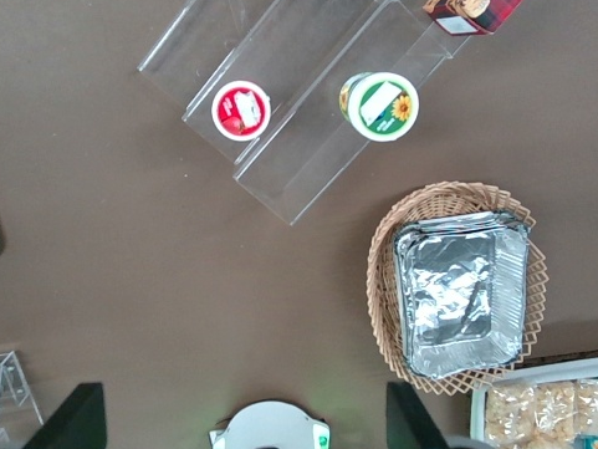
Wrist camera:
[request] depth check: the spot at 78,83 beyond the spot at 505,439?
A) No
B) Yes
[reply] A
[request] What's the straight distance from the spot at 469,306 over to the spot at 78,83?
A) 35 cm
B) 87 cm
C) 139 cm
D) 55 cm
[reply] D
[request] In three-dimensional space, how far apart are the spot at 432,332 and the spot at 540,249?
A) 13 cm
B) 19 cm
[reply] B
